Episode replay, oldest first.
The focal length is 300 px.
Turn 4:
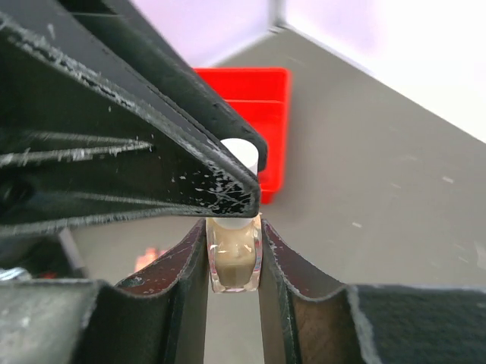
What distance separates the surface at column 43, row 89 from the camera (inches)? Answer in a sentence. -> Seen from the camera, the surface at column 43, row 89 lies at a depth of 2.7 in.
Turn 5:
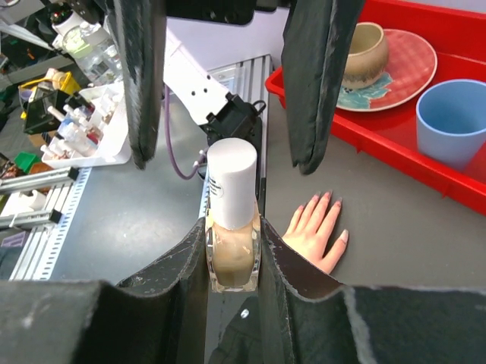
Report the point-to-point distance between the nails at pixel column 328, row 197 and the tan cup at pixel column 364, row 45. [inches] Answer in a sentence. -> A straight line from the nails at pixel column 328, row 197 to the tan cup at pixel column 364, row 45 would be 11.4 in long.
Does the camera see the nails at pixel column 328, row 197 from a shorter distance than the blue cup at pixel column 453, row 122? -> No.
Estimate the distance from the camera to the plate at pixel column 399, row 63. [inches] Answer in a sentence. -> The plate at pixel column 399, row 63 is at a depth of 22.2 in.
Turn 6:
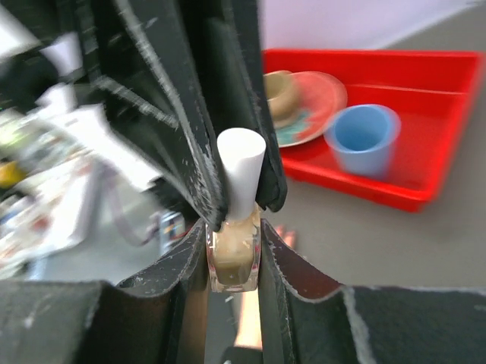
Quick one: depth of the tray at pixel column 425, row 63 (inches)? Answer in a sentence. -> Measured from the camera, the tray at pixel column 425, row 63 is 20.4 in away.
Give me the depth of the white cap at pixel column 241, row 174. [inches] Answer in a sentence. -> The range from the camera to the white cap at pixel column 241, row 174 is 3.6 in.
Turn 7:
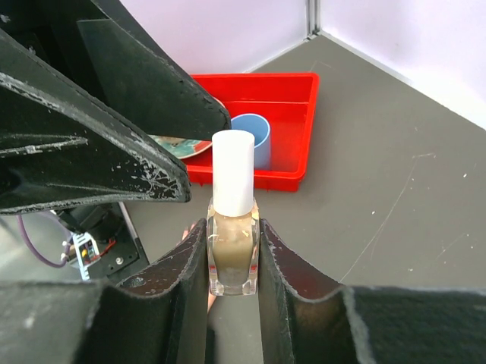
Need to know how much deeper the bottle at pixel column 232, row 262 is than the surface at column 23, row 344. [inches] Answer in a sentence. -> From the camera, the bottle at pixel column 232, row 262 is more distant than the surface at column 23, row 344 by 3.3 in.
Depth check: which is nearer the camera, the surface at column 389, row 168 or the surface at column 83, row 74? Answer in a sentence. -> From the camera's viewpoint, the closer of the surface at column 389, row 168 and the surface at column 83, row 74 is the surface at column 83, row 74.
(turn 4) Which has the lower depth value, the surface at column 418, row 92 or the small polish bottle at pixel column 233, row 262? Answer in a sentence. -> Looking at the surface at column 418, row 92 and the small polish bottle at pixel column 233, row 262, the camera sits closer to the small polish bottle at pixel column 233, row 262.
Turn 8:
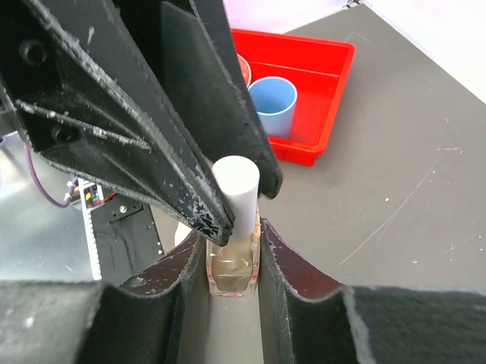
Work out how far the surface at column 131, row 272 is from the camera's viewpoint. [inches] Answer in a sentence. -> The surface at column 131, row 272 sits 20.3 in from the camera.
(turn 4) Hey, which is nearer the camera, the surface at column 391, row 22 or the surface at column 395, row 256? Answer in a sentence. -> The surface at column 391, row 22 and the surface at column 395, row 256 differ in depth, and the closer of them is the surface at column 395, row 256.
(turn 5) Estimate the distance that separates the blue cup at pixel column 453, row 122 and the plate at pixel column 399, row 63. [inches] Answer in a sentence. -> The distance from the blue cup at pixel column 453, row 122 to the plate at pixel column 399, row 63 is 8.7 in.
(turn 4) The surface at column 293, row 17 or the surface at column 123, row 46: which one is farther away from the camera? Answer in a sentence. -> Between the surface at column 123, row 46 and the surface at column 293, row 17, the one that lies farther from the camera is the surface at column 293, row 17.
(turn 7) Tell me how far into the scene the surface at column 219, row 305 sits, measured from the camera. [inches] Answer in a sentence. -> The estimated depth of the surface at column 219, row 305 from the camera is 19.8 in.
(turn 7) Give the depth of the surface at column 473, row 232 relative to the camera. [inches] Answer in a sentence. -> In camera coordinates, the surface at column 473, row 232 has a depth of 19.3 in.
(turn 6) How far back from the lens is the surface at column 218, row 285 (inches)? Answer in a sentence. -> The surface at column 218, row 285 appears at a camera distance of 4.7 in.
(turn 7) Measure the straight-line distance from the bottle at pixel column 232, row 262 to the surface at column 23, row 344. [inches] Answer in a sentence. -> As the crow flies, the bottle at pixel column 232, row 262 to the surface at column 23, row 344 is 3.4 in.
